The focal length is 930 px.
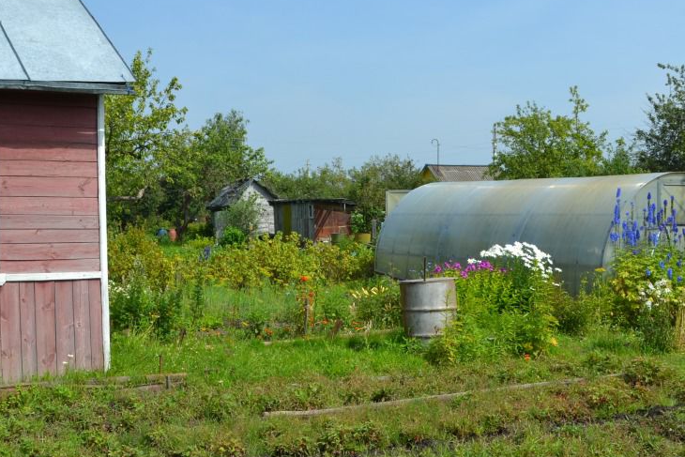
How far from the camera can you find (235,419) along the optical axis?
7686 mm

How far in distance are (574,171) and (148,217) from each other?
31000 millimetres

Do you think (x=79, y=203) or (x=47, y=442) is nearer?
(x=47, y=442)

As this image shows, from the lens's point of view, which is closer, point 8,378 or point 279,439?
point 279,439

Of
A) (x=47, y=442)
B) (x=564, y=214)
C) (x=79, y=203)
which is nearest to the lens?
(x=47, y=442)

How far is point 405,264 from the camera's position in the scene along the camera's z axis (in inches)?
759

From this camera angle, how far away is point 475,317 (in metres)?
11.3

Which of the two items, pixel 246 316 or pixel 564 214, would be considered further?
pixel 564 214

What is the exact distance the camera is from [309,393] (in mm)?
8562

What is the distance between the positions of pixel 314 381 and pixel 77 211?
3.06 meters

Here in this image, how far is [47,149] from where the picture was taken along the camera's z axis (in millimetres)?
9523

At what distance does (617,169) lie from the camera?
104ft

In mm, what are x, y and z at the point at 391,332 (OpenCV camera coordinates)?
(634, 1349, 12026)

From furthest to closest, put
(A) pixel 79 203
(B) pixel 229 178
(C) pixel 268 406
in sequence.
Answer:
(B) pixel 229 178, (A) pixel 79 203, (C) pixel 268 406

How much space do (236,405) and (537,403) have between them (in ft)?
8.55

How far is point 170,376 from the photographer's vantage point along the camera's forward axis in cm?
932

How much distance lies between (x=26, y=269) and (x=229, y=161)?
54.4 metres

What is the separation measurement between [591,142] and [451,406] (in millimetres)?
21407

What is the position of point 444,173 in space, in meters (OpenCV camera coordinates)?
(6.71, -3.66, 61.38)

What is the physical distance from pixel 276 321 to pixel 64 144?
15.0 feet

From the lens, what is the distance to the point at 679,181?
15.4 metres

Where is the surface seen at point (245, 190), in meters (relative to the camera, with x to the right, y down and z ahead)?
(-6.14, -2.37, 58.21)

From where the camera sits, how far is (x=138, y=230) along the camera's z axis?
55.3 ft
